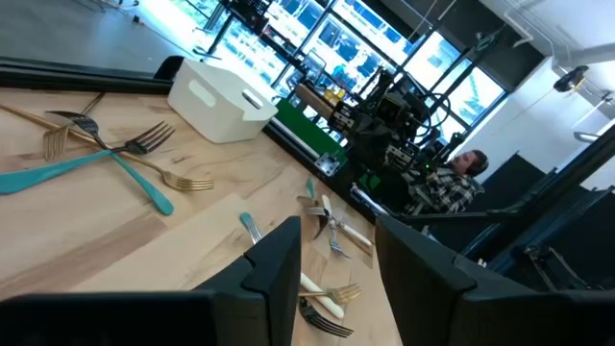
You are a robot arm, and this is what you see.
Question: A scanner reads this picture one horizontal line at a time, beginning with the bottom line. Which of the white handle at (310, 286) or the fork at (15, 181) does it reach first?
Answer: The white handle

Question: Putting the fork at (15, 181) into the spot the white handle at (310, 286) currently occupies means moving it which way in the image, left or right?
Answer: Right

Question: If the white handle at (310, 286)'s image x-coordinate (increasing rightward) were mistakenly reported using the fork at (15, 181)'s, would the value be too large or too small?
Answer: Too small

